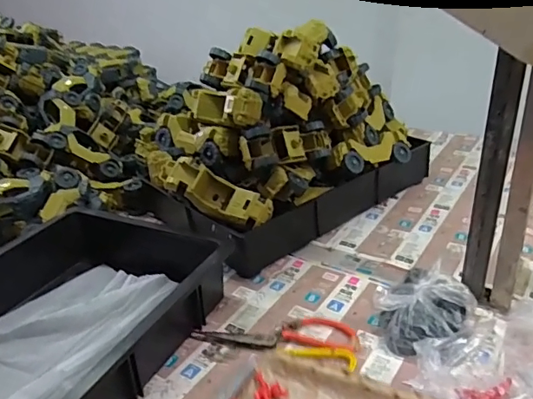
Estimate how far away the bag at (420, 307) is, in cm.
62.0
